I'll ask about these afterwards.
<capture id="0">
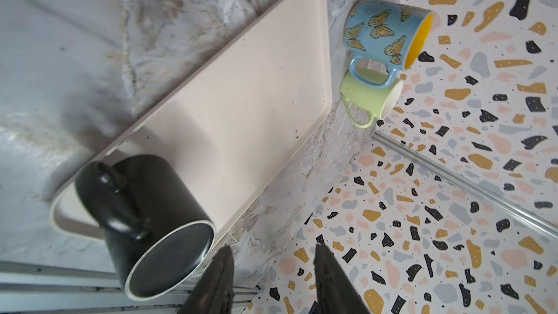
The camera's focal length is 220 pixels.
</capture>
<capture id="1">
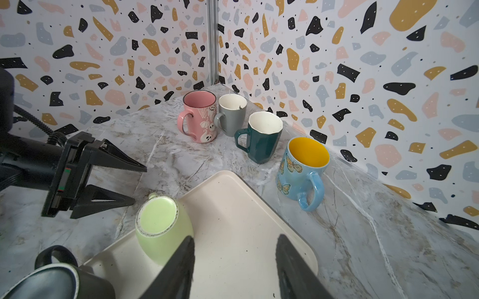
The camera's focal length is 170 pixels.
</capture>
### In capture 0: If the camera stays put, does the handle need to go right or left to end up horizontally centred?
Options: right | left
right

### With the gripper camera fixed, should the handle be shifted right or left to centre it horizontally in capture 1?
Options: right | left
left

